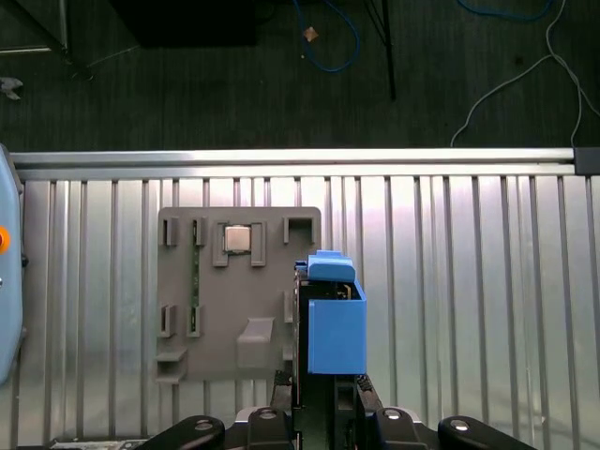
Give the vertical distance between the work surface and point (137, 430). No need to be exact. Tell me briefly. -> It's 0cm up.
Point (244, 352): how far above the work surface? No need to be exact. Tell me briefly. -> Its height is 14cm.
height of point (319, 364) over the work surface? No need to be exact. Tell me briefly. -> Its height is 36cm.
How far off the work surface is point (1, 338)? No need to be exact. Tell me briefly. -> It's 4cm up.
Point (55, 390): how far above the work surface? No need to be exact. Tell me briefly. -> Its height is 0cm.
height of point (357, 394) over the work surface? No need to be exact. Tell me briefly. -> It's 35cm up.
